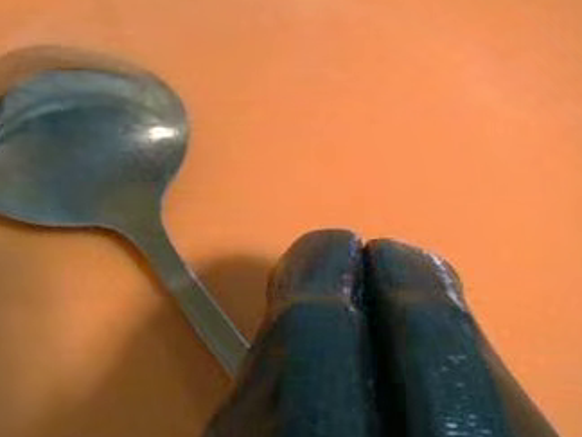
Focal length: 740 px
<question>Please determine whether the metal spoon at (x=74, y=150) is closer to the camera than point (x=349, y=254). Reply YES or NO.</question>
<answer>NO</answer>
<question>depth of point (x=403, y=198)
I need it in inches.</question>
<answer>5.1 inches</answer>
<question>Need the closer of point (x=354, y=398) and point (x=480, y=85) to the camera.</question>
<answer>point (x=354, y=398)</answer>
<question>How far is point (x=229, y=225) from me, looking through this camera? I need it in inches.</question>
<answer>4.9 inches</answer>
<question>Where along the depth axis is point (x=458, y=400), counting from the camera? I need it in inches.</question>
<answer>2.5 inches</answer>
